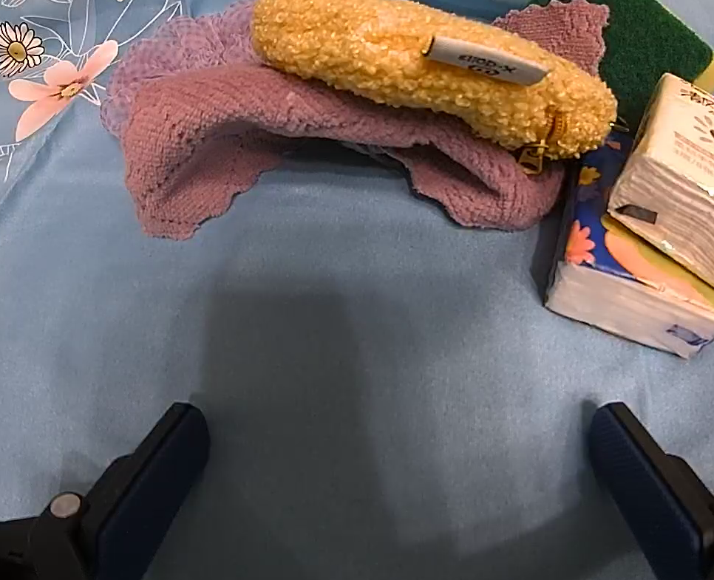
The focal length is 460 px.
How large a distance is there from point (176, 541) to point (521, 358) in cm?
10.1

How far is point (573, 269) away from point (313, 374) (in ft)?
0.237

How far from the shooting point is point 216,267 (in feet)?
0.459

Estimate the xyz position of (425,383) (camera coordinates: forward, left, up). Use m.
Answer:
(0.113, -0.017, -0.024)

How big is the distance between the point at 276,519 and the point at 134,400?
2.04 inches

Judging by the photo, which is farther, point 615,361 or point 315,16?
point 615,361

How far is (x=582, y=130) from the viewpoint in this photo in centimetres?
10.6

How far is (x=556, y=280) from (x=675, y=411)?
0.052 meters

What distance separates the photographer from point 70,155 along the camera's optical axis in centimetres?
18.3

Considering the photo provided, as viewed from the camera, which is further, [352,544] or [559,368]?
[559,368]

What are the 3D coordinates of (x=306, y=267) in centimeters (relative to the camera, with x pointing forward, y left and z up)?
(13.8, 1.5, 0.7)

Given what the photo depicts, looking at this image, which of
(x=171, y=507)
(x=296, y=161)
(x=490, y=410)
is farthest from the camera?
(x=296, y=161)

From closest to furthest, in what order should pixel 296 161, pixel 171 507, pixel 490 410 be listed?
pixel 171 507
pixel 490 410
pixel 296 161

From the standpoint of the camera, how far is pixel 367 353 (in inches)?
4.70

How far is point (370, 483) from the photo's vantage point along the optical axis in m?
0.099

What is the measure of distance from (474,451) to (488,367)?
0.077 ft

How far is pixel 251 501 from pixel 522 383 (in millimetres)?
74

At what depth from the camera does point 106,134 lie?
7.49 inches

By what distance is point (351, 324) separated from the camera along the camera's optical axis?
0.125 meters

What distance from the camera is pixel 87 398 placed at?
114 millimetres

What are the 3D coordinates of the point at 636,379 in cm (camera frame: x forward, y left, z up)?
(10.7, -7.7, -2.6)

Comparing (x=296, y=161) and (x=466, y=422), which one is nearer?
(x=466, y=422)

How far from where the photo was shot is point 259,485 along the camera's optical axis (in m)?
0.100
